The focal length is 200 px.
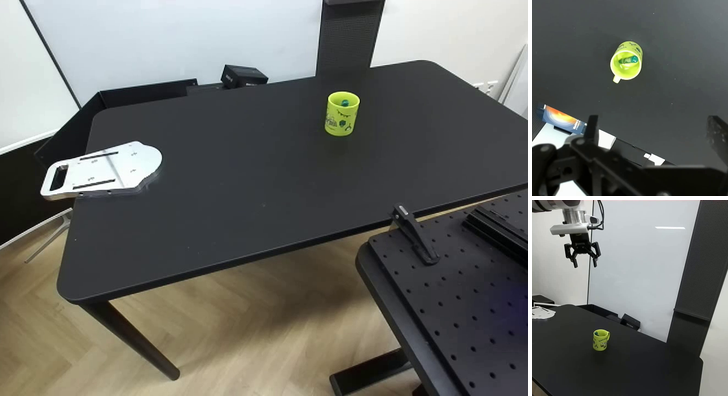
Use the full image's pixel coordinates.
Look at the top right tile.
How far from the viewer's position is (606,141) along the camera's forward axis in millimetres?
1184

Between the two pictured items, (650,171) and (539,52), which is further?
(539,52)

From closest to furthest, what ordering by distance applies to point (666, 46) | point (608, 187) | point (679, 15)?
point (608, 187)
point (679, 15)
point (666, 46)

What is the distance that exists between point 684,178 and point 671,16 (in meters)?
0.552

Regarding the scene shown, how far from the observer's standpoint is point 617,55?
0.609 metres

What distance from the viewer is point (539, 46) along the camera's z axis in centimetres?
65.1

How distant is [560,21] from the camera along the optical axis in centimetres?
60.2

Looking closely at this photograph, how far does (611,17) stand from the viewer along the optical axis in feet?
1.910

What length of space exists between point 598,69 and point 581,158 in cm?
59.2

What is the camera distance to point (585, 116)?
2.599ft

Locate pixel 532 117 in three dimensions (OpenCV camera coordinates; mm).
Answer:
(-595, 121, 1182)

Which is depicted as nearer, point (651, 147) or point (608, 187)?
point (608, 187)

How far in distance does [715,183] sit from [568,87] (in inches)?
27.37

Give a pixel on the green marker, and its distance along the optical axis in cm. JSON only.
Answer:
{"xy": [628, 59], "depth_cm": 55.2}

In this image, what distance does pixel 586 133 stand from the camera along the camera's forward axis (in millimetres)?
126

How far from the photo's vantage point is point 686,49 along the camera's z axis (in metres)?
0.613

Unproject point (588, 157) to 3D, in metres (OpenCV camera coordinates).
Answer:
(-0.021, 0.030, 0.098)

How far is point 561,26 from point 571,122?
0.627 meters
